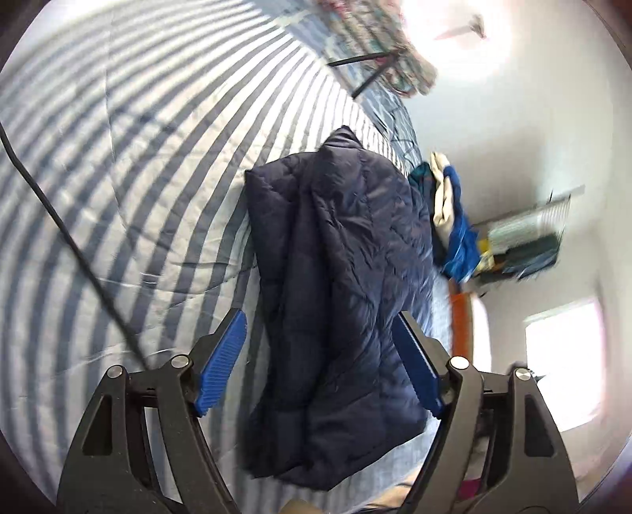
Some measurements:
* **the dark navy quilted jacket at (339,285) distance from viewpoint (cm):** 18.4
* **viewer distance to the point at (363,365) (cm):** 18.0
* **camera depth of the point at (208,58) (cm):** 18.4
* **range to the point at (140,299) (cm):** 12.1
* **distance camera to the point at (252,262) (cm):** 19.2
